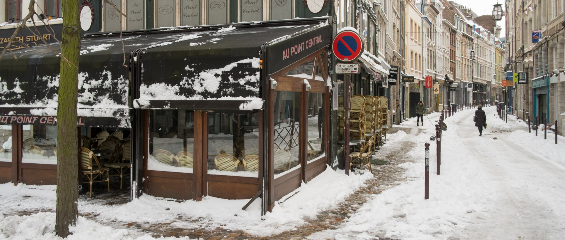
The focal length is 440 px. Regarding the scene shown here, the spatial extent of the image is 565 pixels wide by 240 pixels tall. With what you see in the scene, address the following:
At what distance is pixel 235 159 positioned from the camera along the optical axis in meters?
6.86

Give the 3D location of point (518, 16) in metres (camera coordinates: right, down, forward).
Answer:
(19.88, -8.74, 36.72)

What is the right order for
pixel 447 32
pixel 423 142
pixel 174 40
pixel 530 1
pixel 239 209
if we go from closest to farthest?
1. pixel 239 209
2. pixel 174 40
3. pixel 423 142
4. pixel 530 1
5. pixel 447 32

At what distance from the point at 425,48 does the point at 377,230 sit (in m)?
40.8

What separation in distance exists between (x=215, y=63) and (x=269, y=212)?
2.33 metres

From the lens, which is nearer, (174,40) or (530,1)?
(174,40)

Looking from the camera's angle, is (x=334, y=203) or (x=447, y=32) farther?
(x=447, y=32)

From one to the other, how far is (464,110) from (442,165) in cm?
4719

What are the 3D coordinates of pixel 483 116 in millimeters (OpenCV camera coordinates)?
(9581, -182, 20750)

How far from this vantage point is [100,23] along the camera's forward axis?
10438mm

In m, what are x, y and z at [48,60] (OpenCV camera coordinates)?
(-4.10, -1.04, 7.65)

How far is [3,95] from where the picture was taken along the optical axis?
8047 millimetres

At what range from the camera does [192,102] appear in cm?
652

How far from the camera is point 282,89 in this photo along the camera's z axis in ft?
22.7

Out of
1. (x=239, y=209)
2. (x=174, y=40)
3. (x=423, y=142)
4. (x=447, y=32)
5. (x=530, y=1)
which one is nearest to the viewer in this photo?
(x=239, y=209)

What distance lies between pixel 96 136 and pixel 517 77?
28.0 m

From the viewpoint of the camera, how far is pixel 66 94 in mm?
5078

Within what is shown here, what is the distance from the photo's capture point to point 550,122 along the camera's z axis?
21.9 metres

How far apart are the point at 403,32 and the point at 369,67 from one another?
22095 millimetres

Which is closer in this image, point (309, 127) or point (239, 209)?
point (239, 209)

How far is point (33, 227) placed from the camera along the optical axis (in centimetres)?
531

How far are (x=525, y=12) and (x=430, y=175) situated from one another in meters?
26.5

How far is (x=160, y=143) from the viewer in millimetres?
7277
